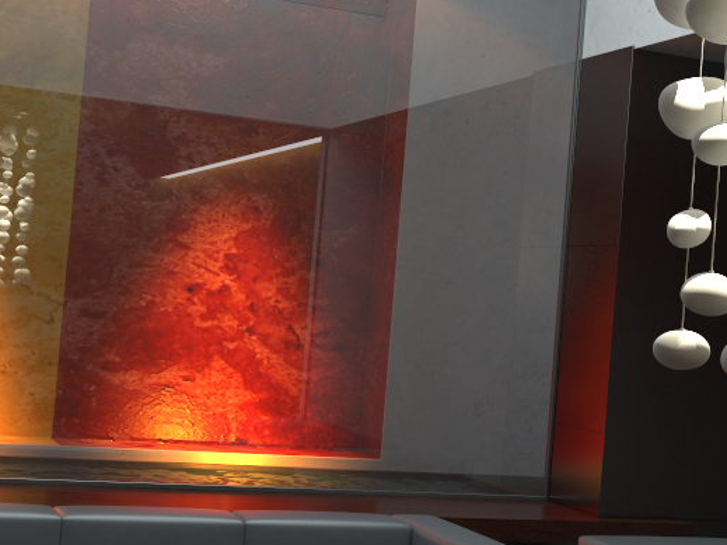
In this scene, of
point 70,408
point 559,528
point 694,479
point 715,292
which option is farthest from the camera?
point 694,479

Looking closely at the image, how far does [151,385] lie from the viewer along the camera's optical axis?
235 inches

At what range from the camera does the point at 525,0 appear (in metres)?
6.83

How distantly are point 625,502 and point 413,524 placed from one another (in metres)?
1.62

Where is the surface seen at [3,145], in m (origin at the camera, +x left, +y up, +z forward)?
(1.68, 0.60, 5.67)

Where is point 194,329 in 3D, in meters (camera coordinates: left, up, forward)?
(0.83, -0.28, 6.07)

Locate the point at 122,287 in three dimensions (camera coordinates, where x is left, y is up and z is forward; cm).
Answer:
(116, -7, 591)

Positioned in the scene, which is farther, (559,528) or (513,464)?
(513,464)

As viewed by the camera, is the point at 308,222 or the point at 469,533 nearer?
the point at 469,533

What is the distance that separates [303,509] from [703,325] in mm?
2392

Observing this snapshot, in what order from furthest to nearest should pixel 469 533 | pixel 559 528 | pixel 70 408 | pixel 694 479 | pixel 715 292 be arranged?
pixel 694 479 → pixel 559 528 → pixel 70 408 → pixel 469 533 → pixel 715 292

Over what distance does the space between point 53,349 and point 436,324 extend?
2028 mm

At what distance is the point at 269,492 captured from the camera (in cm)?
621

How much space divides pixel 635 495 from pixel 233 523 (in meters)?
2.45

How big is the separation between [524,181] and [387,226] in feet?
2.79

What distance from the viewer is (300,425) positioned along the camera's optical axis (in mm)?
6304

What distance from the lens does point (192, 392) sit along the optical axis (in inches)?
239

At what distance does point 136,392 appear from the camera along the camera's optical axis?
595 cm

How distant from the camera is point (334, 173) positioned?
6.37 metres

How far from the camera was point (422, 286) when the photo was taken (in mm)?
6587

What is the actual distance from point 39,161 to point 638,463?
338cm

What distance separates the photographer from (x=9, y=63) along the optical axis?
5.68m

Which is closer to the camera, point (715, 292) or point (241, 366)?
point (715, 292)
